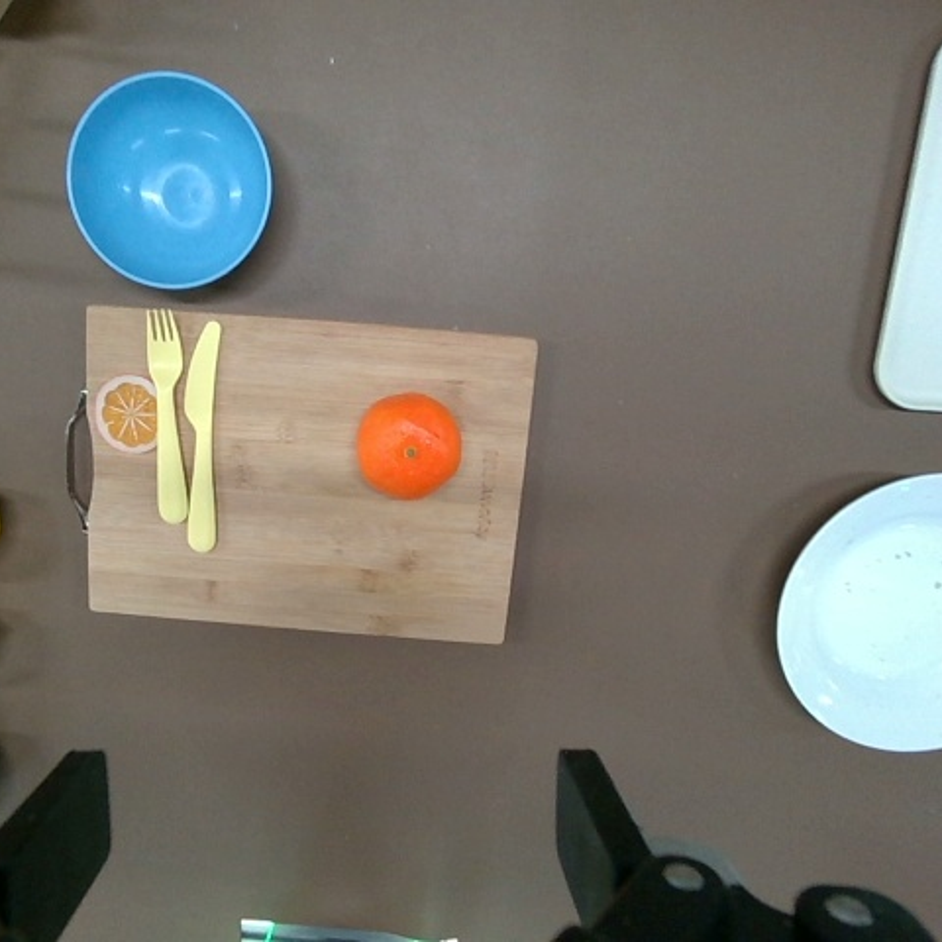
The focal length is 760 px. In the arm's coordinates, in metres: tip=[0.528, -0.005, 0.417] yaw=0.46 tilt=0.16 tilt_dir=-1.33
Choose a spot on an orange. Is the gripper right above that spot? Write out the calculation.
Orange: pixel (411, 448)
Spot straight below the gripper: (385, 441)
Error right in the image ≈ 0.017 m
Error up in the image ≈ -0.004 m
Image right, in the arm's axes = (cos(yaw), sin(yaw)) = (cos(0.46), sin(0.46)) = (0.896, 0.444)
Image up, in the arm's axes = (-sin(yaw), cos(yaw)) = (-0.444, 0.896)
Move = error right · image right + error up · image up = 0.017 · (0.896, 0.444) + (-0.004) · (-0.444, 0.896) = (0.017, 0.004) m
Goal = tip + move = (0.528, -0.005) + (0.017, 0.004) = (0.545, -0.001) m
Distance to move = √(0.017² + 0.004²) = 0.017 m
Lined up (within 0.02 m)? 0.017 < 0.02, so yes
